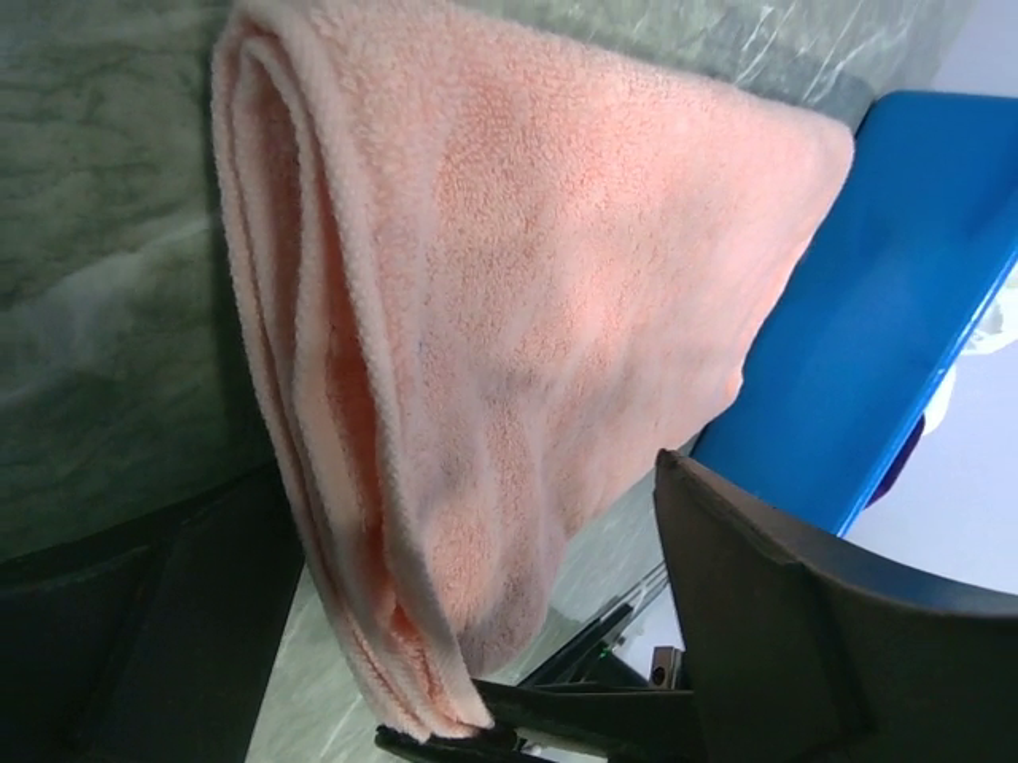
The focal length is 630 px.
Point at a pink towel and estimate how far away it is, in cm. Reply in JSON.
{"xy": [517, 242], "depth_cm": 13.9}
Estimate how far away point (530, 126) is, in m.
0.124
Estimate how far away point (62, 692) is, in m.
0.066
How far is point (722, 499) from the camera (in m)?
0.107
